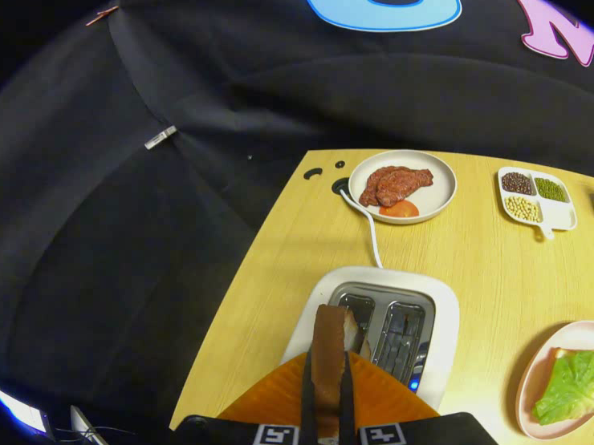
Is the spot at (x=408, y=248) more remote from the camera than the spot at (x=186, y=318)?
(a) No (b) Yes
a

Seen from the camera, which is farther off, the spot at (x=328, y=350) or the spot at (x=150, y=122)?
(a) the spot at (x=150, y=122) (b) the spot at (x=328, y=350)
a

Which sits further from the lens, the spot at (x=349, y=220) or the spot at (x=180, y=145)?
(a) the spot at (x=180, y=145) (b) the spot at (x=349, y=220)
a

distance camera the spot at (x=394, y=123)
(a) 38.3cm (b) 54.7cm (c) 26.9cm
b

